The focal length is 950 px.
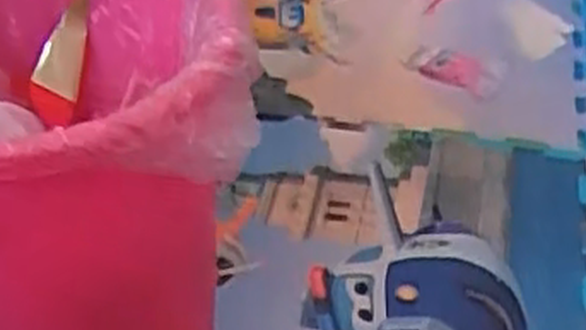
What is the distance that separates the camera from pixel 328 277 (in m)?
0.754

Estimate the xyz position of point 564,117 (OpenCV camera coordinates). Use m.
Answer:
(0.293, -0.052, 1.060)

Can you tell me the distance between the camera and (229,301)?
2.435ft

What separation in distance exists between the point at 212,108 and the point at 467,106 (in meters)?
0.581

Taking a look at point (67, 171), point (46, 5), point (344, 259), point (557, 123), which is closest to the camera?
point (67, 171)

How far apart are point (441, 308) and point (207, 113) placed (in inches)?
12.35

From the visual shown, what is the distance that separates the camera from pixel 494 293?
2.432 ft

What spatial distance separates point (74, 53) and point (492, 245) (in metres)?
0.370

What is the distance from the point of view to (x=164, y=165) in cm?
47.4

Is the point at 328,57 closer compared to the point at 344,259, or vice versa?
the point at 344,259

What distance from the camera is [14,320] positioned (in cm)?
50.6

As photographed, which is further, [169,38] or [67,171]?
[169,38]

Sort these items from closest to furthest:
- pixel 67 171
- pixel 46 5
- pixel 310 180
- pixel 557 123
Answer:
pixel 67 171 < pixel 46 5 < pixel 310 180 < pixel 557 123

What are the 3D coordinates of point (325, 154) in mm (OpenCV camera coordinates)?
(31, -10, 937)

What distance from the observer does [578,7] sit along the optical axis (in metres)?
1.116

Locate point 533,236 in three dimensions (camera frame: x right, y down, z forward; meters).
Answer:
(0.194, 0.058, 0.788)

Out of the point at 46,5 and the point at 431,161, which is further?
the point at 431,161

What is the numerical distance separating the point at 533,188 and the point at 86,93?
0.394m

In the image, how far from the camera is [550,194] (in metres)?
0.828

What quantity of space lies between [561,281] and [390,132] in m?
0.231

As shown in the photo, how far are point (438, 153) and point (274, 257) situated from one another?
0.196m

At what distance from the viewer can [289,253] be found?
2.556 ft

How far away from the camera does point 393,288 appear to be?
749 mm
